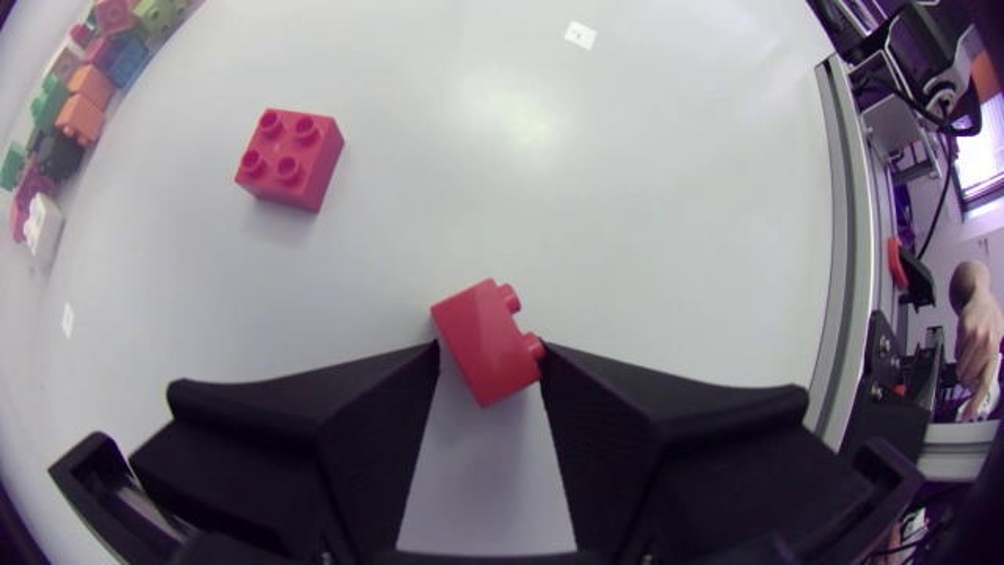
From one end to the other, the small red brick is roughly three centimetres.
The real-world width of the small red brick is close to two centimetres.
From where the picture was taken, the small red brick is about ten centimetres away.
